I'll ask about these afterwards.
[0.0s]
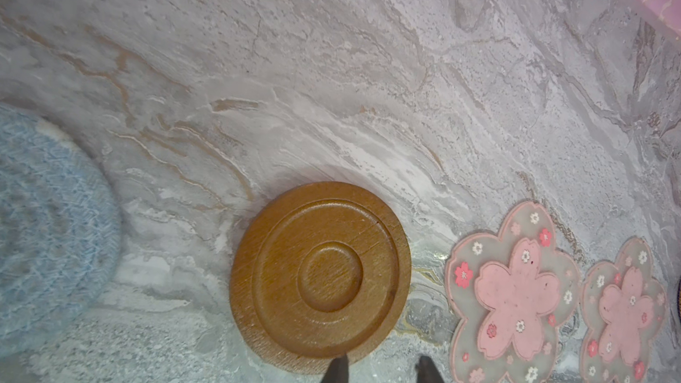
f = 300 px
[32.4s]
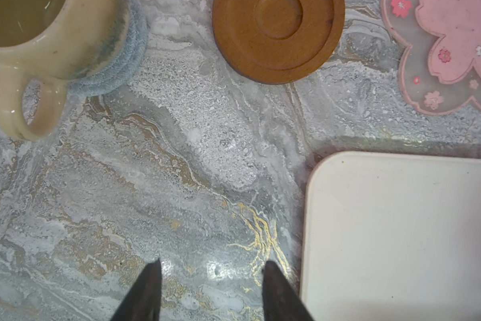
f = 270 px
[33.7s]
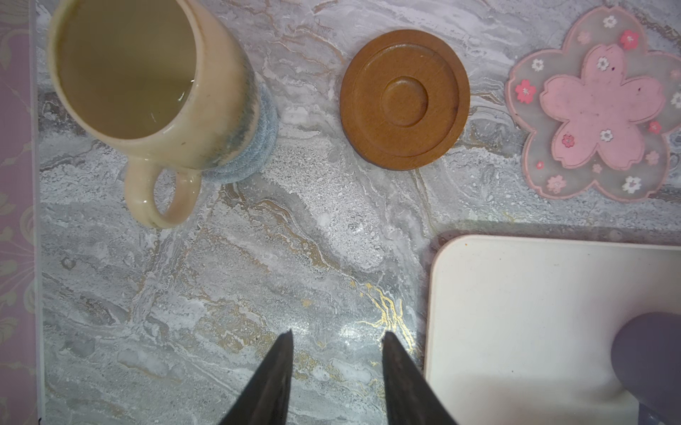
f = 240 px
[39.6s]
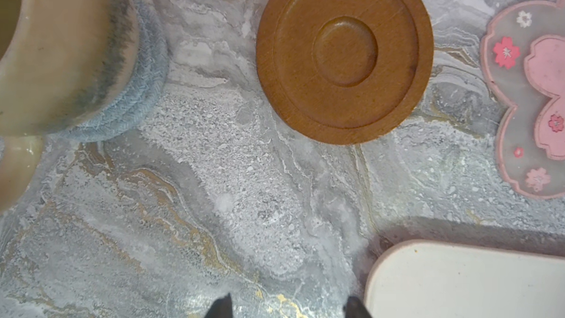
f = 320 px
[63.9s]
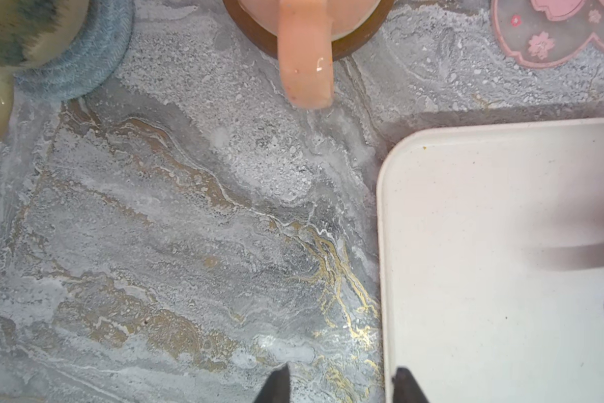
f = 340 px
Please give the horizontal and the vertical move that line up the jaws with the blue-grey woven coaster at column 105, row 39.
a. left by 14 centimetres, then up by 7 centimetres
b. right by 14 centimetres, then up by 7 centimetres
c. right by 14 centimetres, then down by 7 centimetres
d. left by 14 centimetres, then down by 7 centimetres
a
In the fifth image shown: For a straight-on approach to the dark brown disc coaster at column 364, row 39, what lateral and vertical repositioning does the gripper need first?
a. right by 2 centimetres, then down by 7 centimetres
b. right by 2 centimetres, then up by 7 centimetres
b
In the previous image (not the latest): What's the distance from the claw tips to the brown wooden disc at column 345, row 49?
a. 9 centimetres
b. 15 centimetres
b
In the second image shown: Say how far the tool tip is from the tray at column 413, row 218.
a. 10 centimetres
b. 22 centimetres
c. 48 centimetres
b
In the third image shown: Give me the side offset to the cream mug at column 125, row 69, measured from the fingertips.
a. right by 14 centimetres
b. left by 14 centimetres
b
